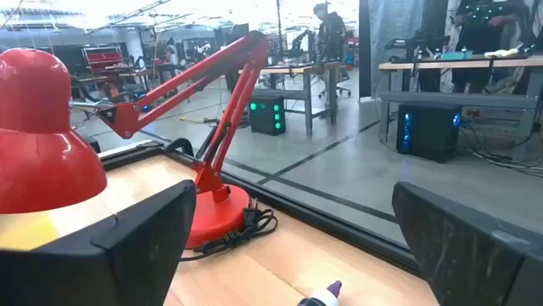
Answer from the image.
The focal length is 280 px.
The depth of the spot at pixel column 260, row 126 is 3.91 meters.
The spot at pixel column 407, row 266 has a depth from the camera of 0.30 meters.
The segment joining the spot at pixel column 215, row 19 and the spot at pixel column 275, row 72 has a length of 1.74 meters.
